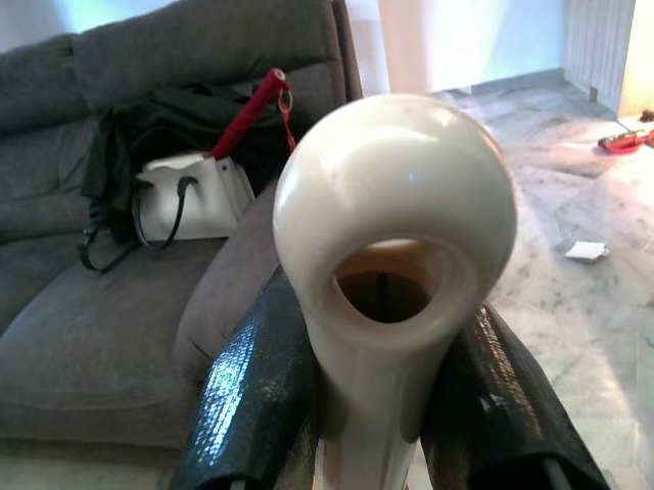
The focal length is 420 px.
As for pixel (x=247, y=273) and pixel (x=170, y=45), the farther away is pixel (x=170, y=45).
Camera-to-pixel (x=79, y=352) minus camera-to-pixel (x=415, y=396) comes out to 0.69 meters.
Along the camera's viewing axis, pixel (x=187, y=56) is 0.99 meters out.
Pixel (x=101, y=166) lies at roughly 0.90 meters from the camera.
